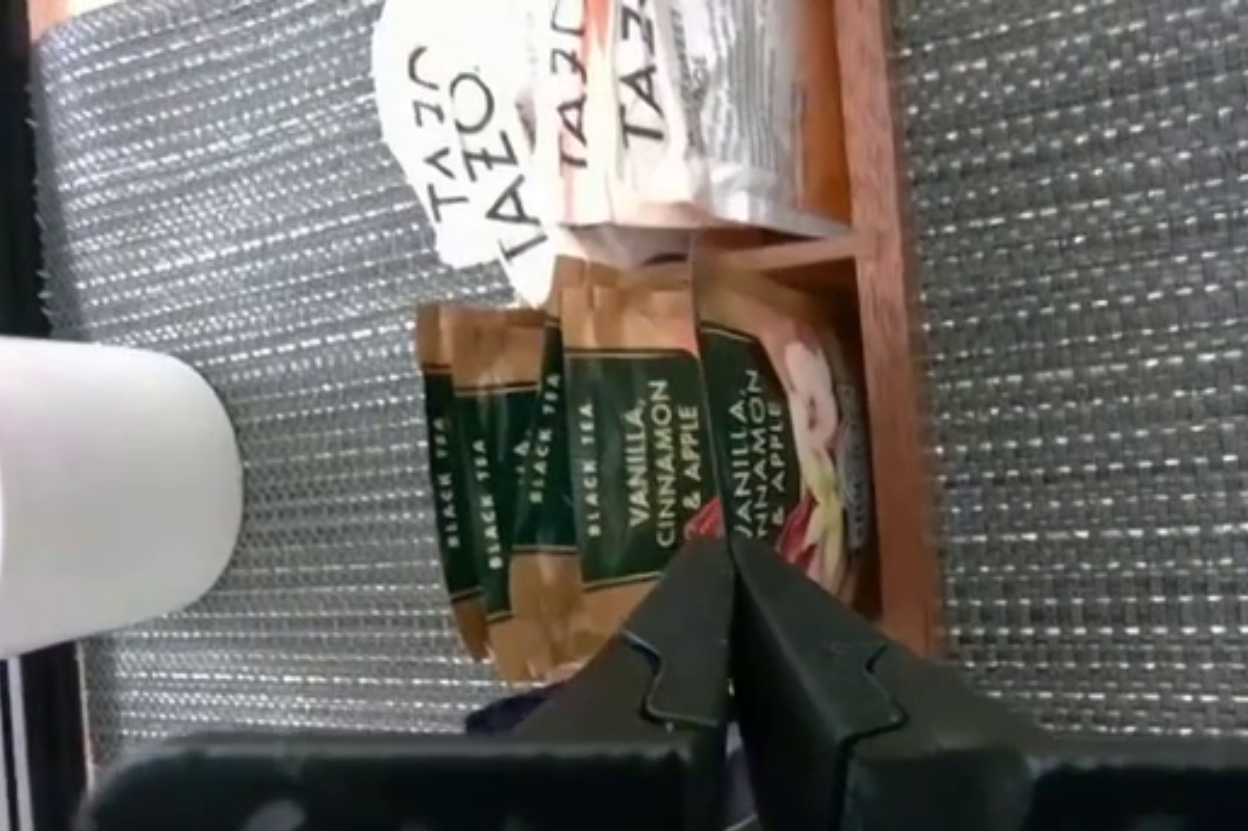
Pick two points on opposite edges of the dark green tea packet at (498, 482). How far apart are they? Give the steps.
True size ≈ 6.8 cm
Edge pixels: (494, 312), (504, 680)
Size in pixels = √((504 - 494)² + (680 - 312)²) = 368 px
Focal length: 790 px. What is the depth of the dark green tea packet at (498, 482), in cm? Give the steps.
Depth = focal length · true size / size in pixels = 790 · 6.8 / 368 = 14.6 cm
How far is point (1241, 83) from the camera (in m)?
0.163
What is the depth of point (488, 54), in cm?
13.6
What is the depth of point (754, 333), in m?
0.153
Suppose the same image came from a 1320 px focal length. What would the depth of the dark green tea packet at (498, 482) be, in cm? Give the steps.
Depth = focal length · true size / size in pixels = 1320 · 6.8 / 368 = 24.4 cm
